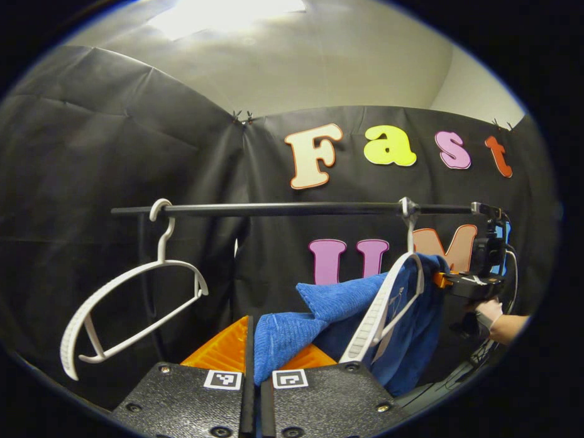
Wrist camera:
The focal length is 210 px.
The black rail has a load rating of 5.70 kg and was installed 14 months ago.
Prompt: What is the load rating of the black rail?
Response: The black rail has a load rating of 5.70 kg.

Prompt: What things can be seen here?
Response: There are two white hangers on a black rail, a blue garment, colourful letters on a black backdrop, and gripper parts with orange fingers and square markers.

Prompt: Please compare point (297,100) and the black rail near (295,208) and say which is nearer to the camera. Answer in a sentence.
Response: The closer one is the black rail near (295,208).

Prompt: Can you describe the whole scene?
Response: A gripper faces a clothes rail set up in front of a black backdrop decorated with colourful letters. Hangers hang from the rail, and a blue garment is being handled around one of them. Another gripper-like device and part of a person's hand or arm are on the right.

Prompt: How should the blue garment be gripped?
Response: Pinch the fabric gently by an edge.

Prompt: How far is it from point (328,263) over to the black rail near (295,208)? Answer in a sentence.
Response: My estimate is 22.0 inches.

